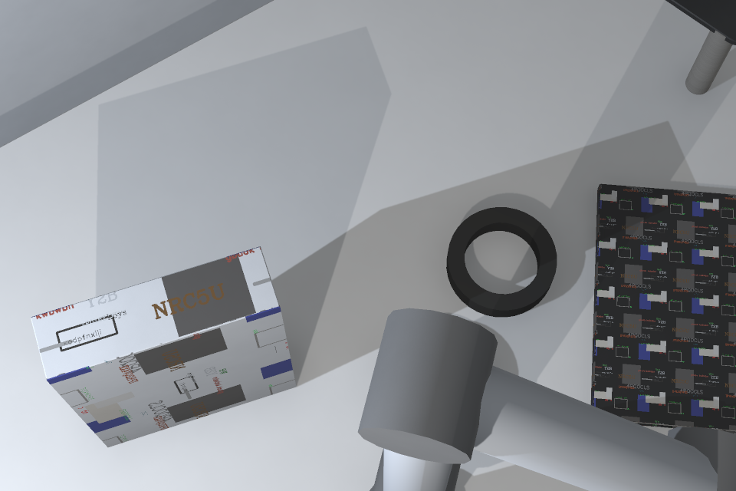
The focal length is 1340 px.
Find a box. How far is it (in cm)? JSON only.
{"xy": [169, 348], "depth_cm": 107.6}
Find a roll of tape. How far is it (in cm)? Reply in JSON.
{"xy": [517, 227], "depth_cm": 135.7}
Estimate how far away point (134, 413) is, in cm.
121.9
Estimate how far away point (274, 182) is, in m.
1.40
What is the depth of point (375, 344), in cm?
133.6
